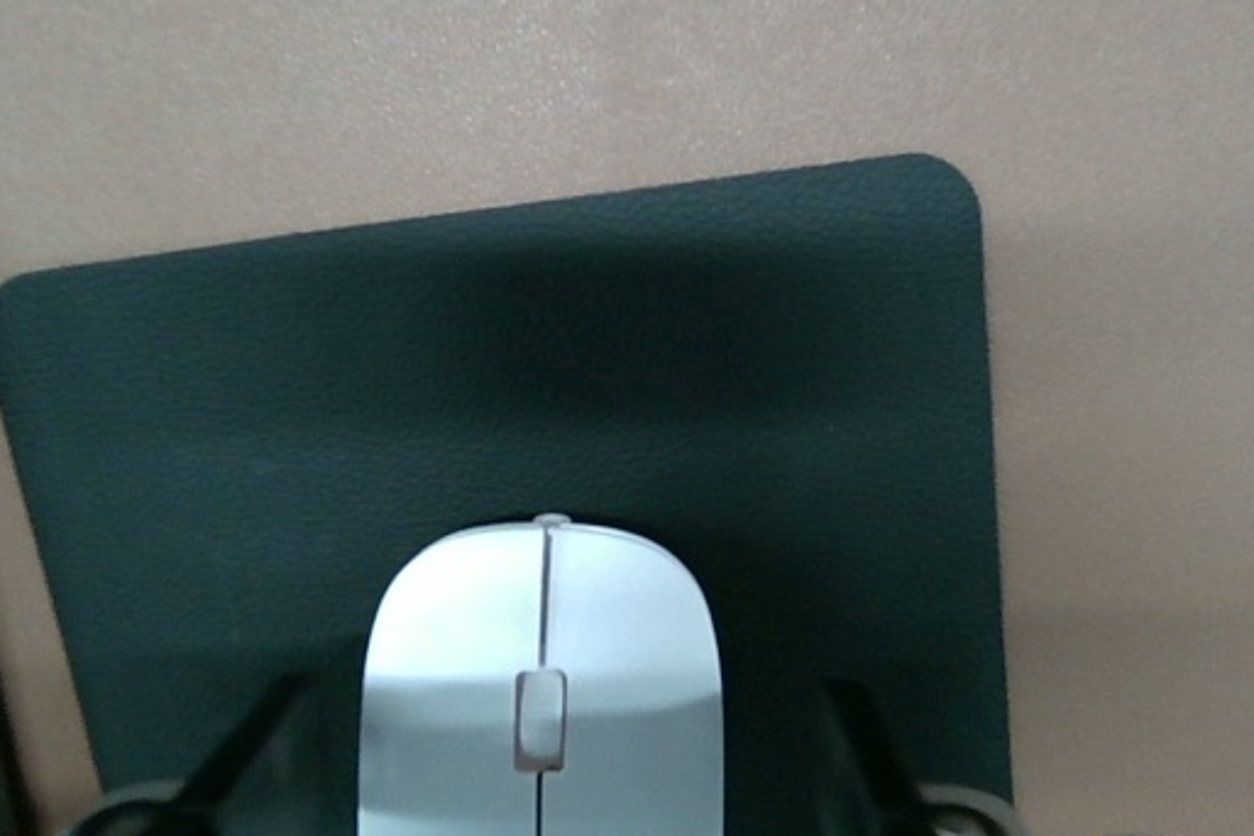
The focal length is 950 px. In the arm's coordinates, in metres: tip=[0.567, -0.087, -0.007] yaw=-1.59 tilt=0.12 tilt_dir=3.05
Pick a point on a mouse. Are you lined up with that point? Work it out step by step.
Mouse: pixel (539, 744)
Spot straight below the gripper: (571, 708)
Gap right in the picture ~ -0.004 m
Gap up in the picture ~ 0.006 m (measured parallel to the ground, though from here the point appears below the landing spot)
Picture right, in the arm's axes = (cos(yaw), sin(yaw)) = (cos(-1.59), sin(-1.59)) = (-0.019, -1.000)
Picture up, in the arm's axes = (-sin(yaw), cos(yaw)) = (1.000, -0.019)
Move = gap right * picture right + gap up * picture up = -0.004 * (-0.019, -1.000) + 0.006 * (1.000, -0.019) = (0.006, 0.004) m
New position = tip + move = (0.567, -0.087) + (0.006, 0.004) = (0.573, -0.083) m
Distance to move = sqrt(0.006**2 + 0.004**2) = 0.007 m
Lined up (within 0.02 m)? 0.007 < 0.02, so yes
